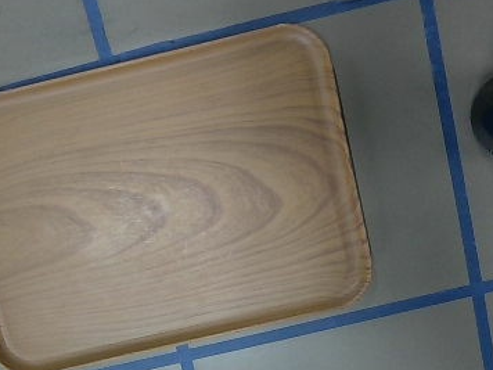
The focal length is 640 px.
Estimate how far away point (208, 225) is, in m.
0.500
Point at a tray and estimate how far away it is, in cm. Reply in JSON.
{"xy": [162, 198], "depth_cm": 49.6}
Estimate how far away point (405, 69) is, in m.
0.483
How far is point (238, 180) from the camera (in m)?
0.494
